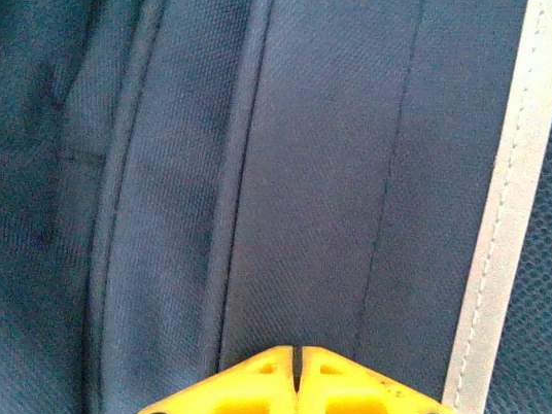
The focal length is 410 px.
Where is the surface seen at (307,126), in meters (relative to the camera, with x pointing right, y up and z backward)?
(0.007, 0.019, -0.094)

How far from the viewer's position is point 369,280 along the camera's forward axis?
0.096 metres

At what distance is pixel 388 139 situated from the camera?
95mm

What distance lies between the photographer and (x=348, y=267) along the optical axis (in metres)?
0.095

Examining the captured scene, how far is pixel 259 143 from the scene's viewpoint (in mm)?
93

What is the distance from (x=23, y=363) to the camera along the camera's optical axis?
0.099 meters

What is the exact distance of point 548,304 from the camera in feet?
0.275

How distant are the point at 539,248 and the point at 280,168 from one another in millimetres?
60

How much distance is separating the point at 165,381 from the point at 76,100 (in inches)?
3.08

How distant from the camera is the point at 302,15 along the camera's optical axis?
0.094m

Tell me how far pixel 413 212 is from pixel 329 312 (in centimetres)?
3.1

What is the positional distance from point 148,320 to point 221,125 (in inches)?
2.10

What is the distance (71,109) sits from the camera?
0.367 ft

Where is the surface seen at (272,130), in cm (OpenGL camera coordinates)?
(-0.1, 1.7, -9.3)

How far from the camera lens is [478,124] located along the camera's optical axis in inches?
3.58

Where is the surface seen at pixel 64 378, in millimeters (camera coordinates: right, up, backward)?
(-54, -44, -105)

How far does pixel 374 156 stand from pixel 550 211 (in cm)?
4.0
